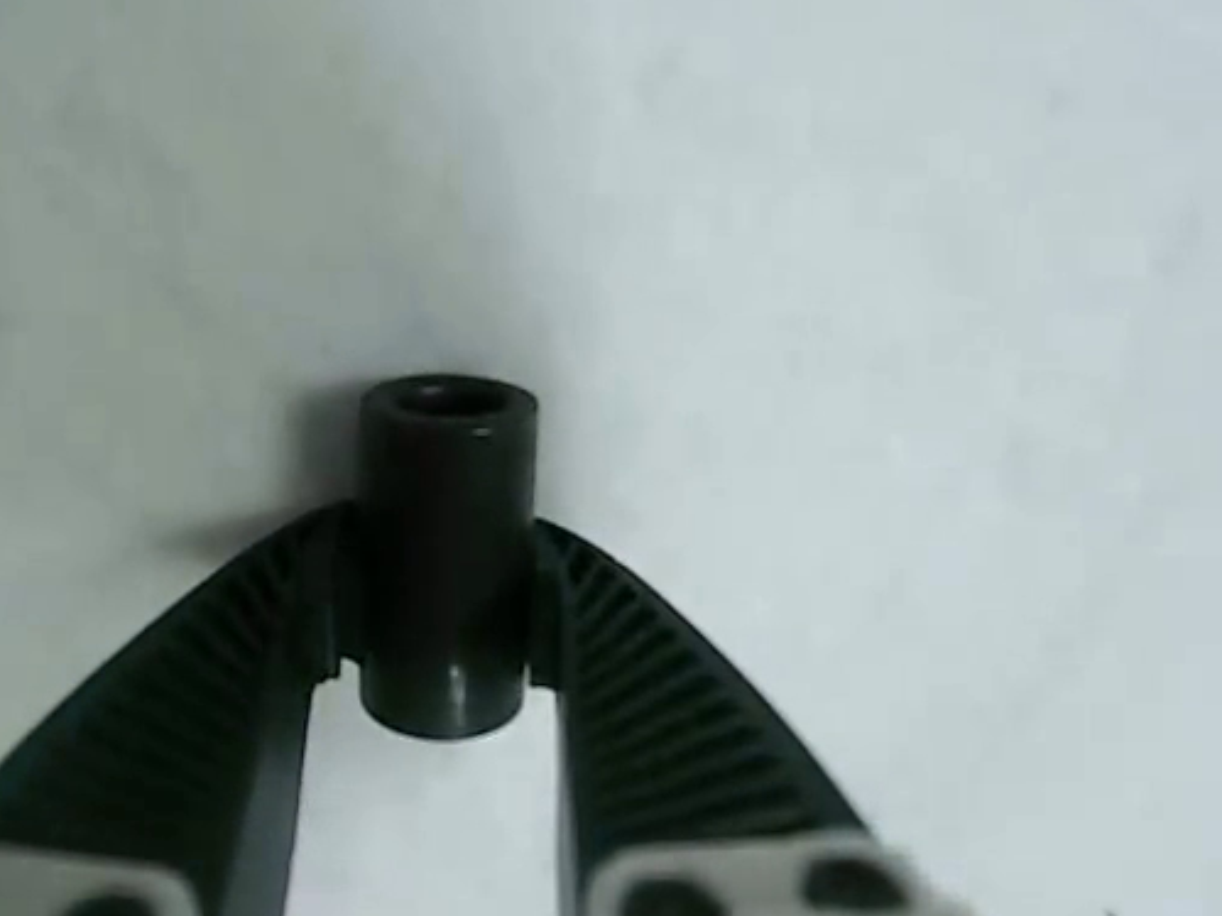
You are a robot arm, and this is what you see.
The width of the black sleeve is 19 mm.
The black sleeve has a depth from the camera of 118 mm.
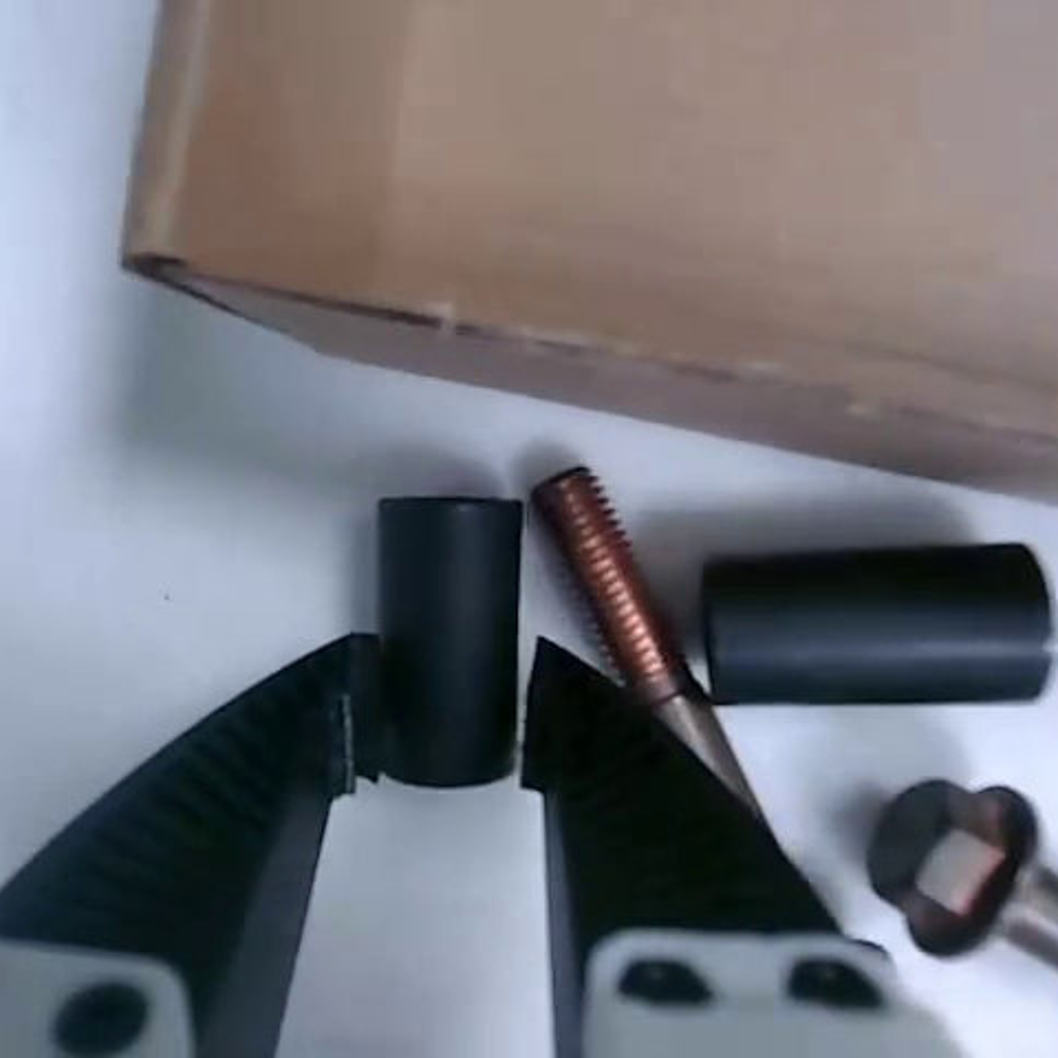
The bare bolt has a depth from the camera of 132 mm.
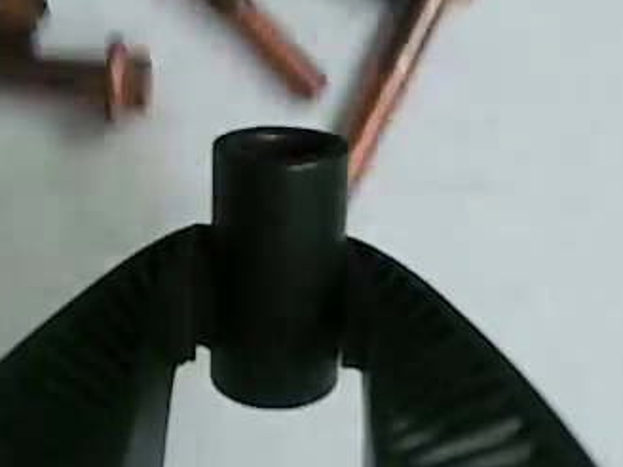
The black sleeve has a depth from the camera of 124 mm.
